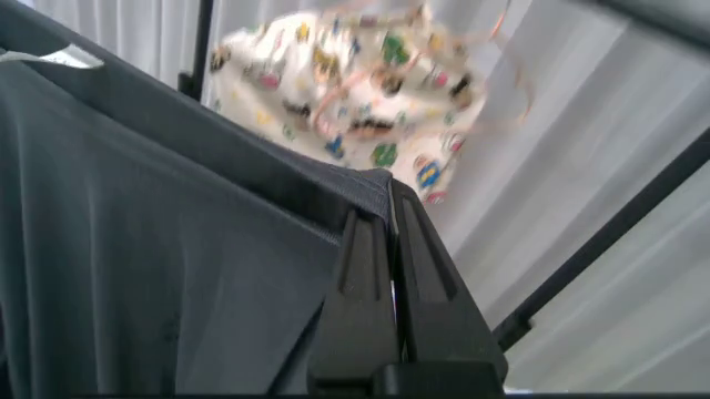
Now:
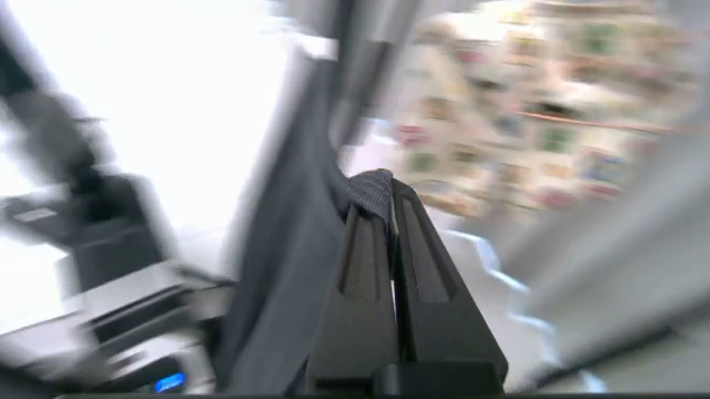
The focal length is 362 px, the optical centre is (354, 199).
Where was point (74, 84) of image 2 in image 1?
out of view
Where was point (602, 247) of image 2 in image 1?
[448, 241]
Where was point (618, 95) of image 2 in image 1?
[420, 103]
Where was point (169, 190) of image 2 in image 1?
out of view
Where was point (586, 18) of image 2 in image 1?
[374, 31]
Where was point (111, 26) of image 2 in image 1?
out of view
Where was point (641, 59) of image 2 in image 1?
[431, 68]
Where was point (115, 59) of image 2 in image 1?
out of view
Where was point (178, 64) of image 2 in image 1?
out of view
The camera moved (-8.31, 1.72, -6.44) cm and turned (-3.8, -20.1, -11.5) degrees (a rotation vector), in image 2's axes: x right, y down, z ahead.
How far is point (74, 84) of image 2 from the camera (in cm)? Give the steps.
Same point in image 1: out of view, so can't triangulate
Estimated depth ~ 144.2 cm
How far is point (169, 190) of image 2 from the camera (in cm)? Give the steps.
Same point in image 1: out of view, so can't triangulate
Estimated depth ~ 126.7 cm
